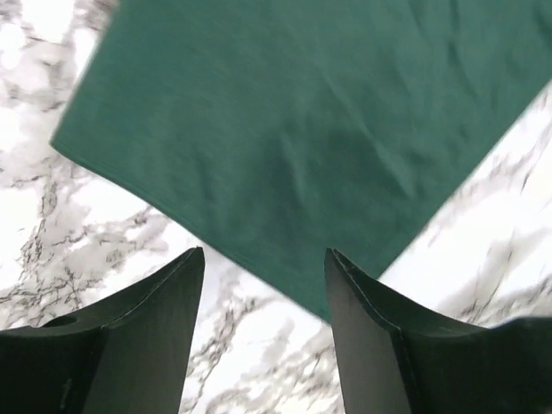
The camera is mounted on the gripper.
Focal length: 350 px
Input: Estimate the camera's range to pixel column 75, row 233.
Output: 25.6 cm
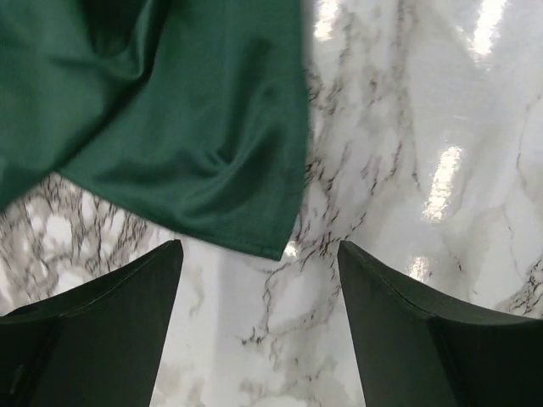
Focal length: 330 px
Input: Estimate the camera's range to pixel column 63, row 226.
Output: 22.2 cm
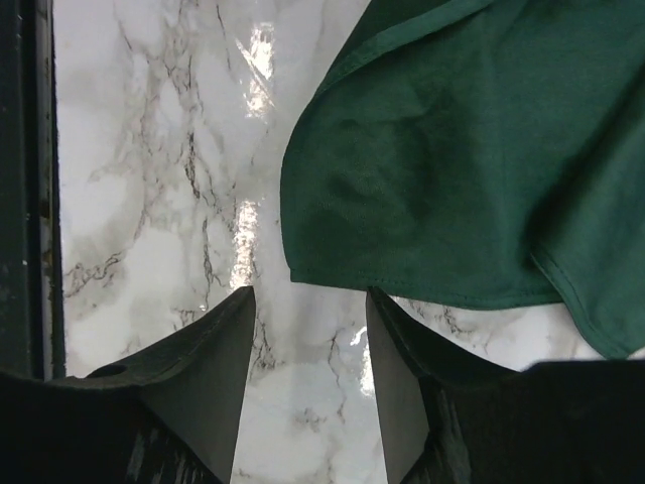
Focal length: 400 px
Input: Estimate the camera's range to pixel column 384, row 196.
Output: 18.1 cm
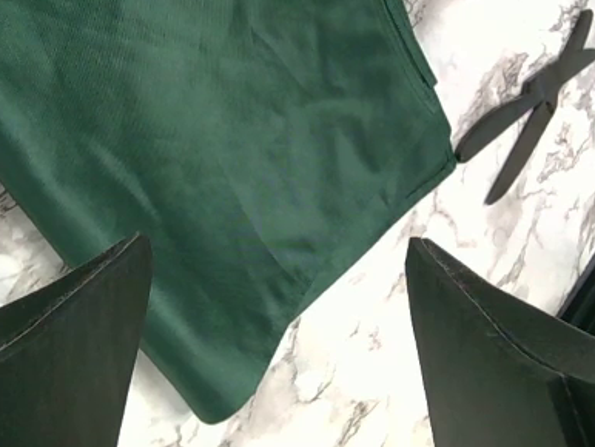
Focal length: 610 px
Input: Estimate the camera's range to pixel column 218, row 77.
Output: 28.0 cm
